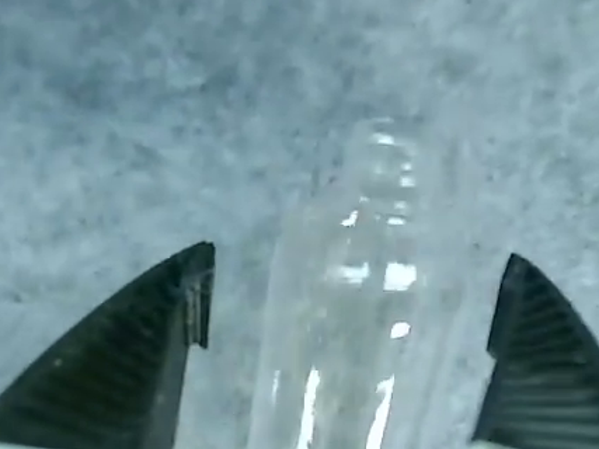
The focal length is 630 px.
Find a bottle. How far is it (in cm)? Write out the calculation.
Position in the image: (364, 299)
Endpoints: (268, 293), (460, 321)
Span in pixels = sqrt((460 - 268)**2 + (321 - 293)**2) = 194 px
True span ~ 4.7 cm
Distance = focal length * true span / span in pixels = 630 * 4.7 / 194 = 15.3 cm
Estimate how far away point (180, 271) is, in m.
0.112
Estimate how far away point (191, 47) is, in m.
0.133
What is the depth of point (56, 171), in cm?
14.4
